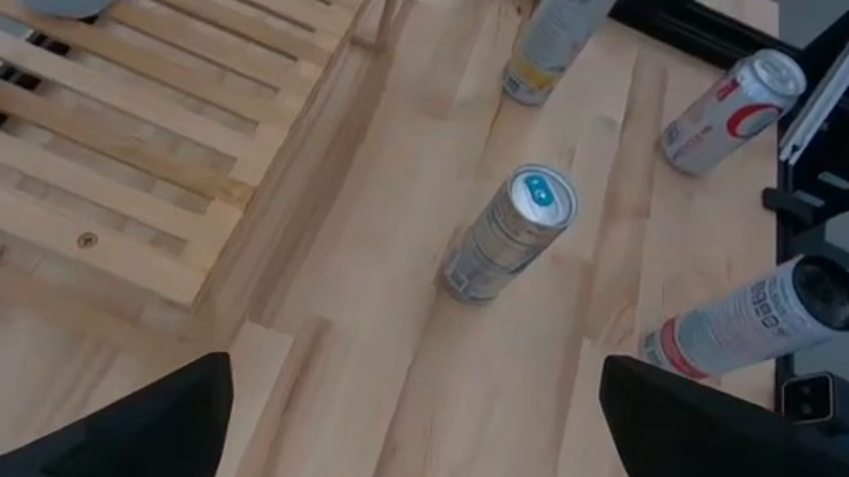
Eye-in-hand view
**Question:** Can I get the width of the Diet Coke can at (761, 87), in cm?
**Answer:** 5.9 centimetres

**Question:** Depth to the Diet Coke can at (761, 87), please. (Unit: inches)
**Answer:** 19.0 inches

